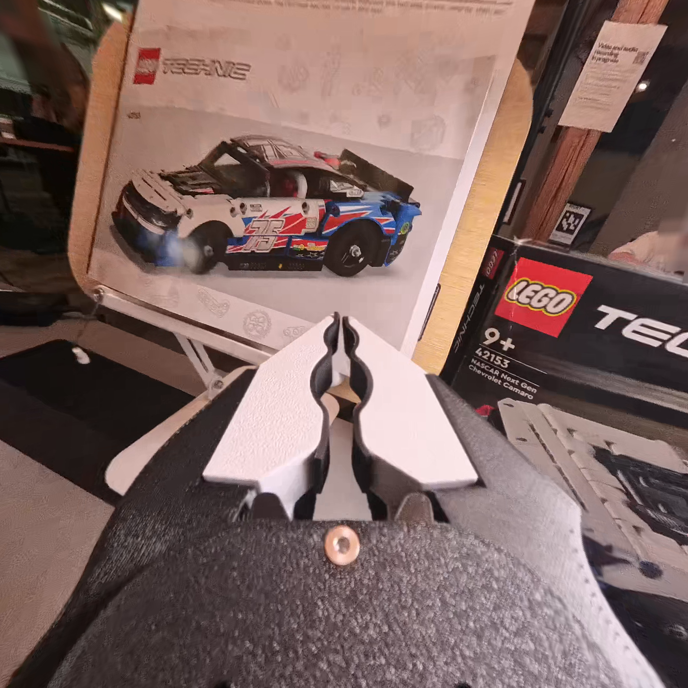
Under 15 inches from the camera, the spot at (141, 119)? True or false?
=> true
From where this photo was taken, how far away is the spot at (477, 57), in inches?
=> ~6.5 inches
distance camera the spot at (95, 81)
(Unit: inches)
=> ~9.5 inches
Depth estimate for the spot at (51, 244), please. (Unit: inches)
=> ~100.3 inches
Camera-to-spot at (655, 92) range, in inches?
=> ~161.2 inches
